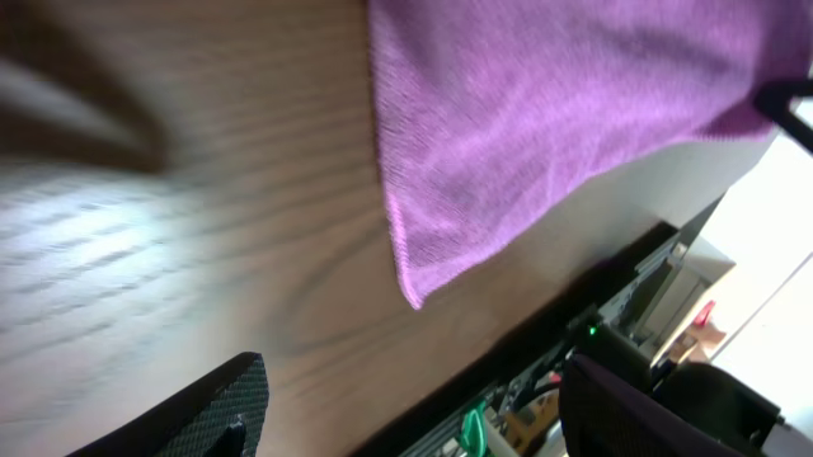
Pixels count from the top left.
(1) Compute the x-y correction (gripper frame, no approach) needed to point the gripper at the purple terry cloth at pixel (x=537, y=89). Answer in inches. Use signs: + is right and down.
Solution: (2.1, -2.0)
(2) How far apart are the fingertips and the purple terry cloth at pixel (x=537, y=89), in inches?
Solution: 5.0
